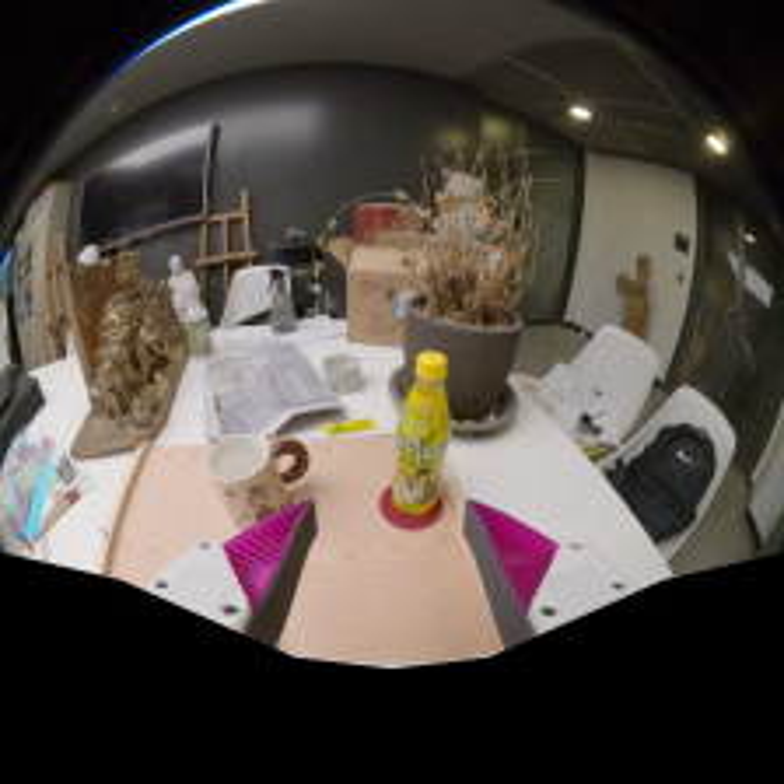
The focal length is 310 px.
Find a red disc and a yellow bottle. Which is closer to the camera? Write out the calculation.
Red disc: pixel (397, 519), depth: about 39.2 cm
Yellow bottle: pixel (425, 421), depth: about 31.7 cm
Compare the depths: 31.7 < 39.2
Closer to the camera: yellow bottle
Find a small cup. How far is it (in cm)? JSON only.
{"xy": [243, 456], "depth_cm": 36.6}
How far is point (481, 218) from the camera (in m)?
0.53
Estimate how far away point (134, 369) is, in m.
0.51
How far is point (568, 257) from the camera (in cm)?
317.0
